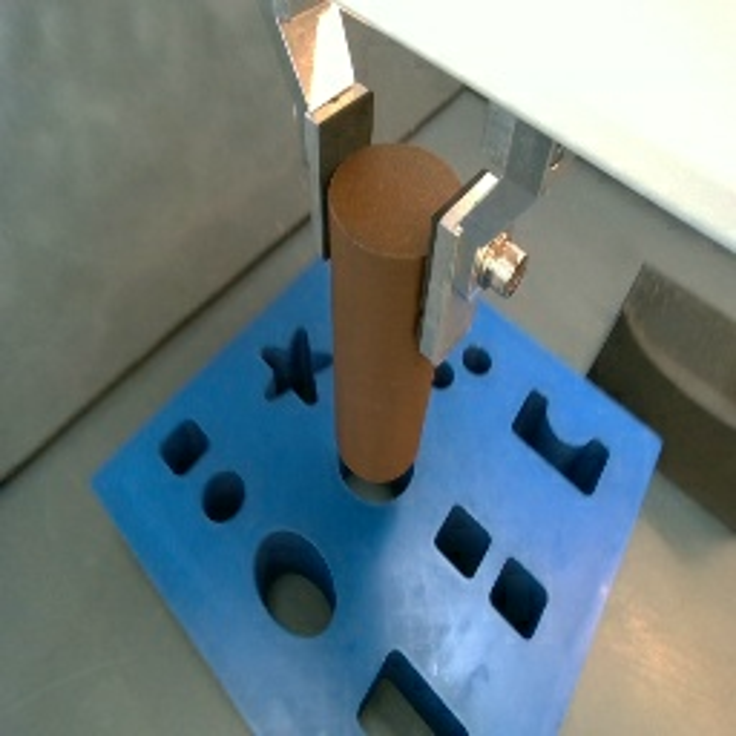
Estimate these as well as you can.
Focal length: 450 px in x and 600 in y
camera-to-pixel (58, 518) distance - 278 mm
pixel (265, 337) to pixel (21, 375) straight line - 158 mm
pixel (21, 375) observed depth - 285 mm
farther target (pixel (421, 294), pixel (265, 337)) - Pixel (265, 337)
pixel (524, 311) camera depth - 377 mm
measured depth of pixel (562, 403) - 272 mm
